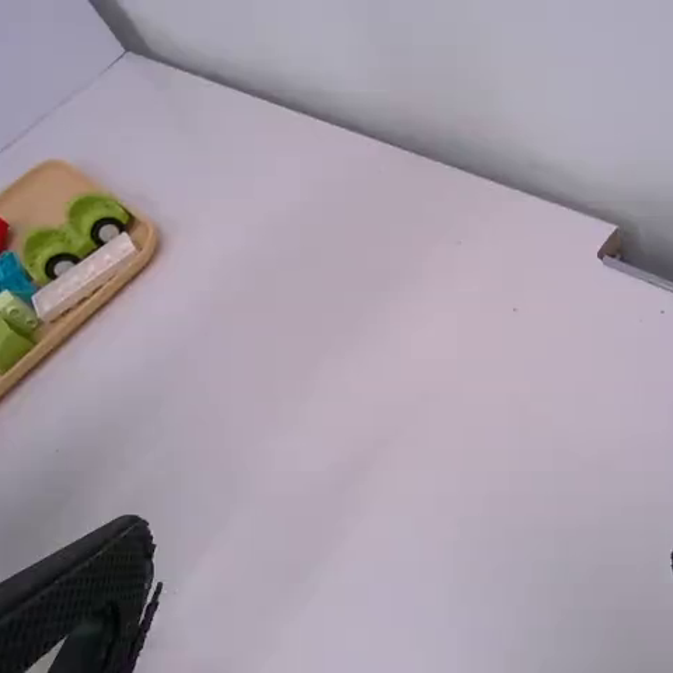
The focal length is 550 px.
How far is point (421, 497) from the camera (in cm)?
29.8
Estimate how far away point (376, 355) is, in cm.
35.6
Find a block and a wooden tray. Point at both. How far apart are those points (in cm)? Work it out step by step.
Block: pixel (93, 272), depth ≈ 46.2 cm
Wooden tray: pixel (34, 202), depth ≈ 57.8 cm
Difference across the image ≈ 15.9 cm
Depth difference = 57.8 - 46.2 = 11.6 cm
Total distance = √(difference across the image² + depth difference²) = √(15.9² + 11.6²) = 19.7 cm
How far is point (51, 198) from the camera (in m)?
0.57
